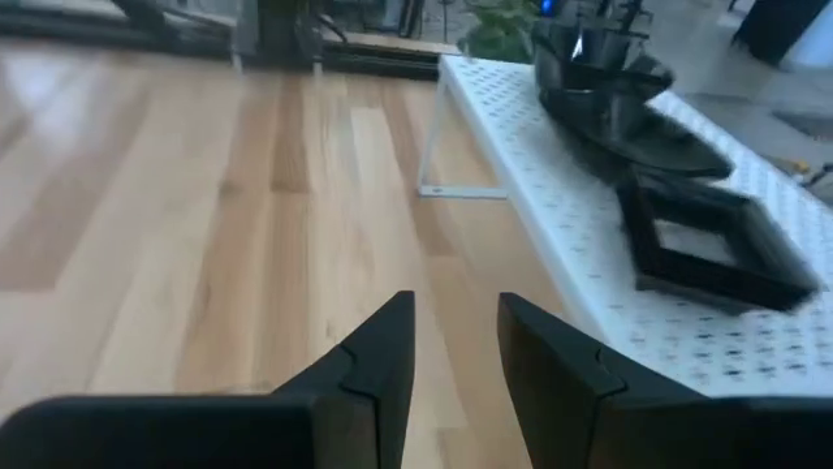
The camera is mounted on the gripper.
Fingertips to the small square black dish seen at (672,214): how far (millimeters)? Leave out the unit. 139
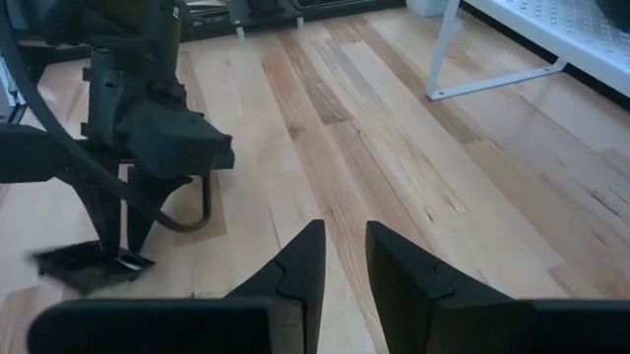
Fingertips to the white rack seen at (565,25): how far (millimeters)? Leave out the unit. 263
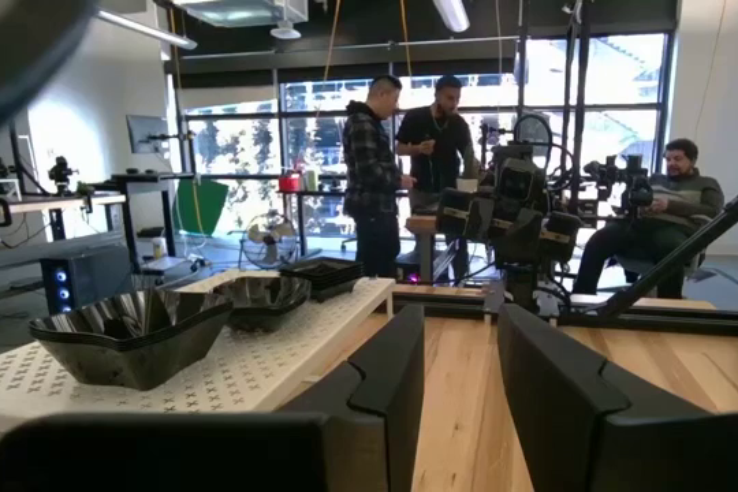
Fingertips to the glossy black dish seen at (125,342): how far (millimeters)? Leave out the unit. 215
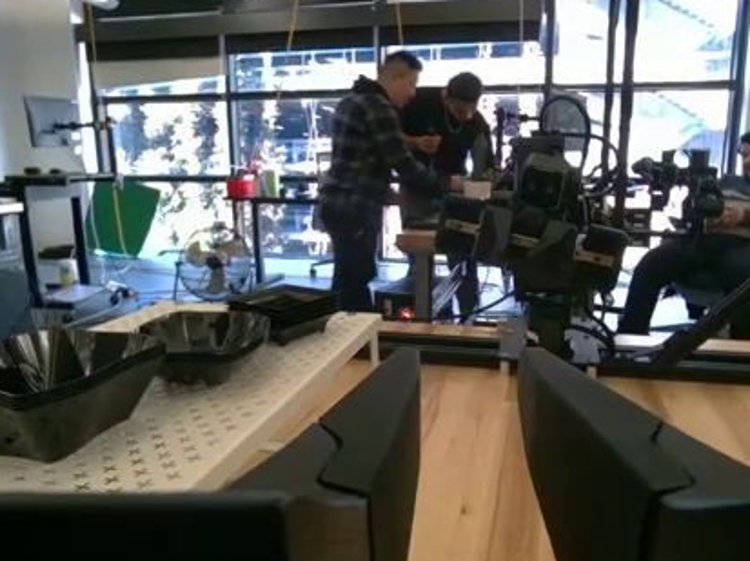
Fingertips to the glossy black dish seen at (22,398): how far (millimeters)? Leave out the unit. 216
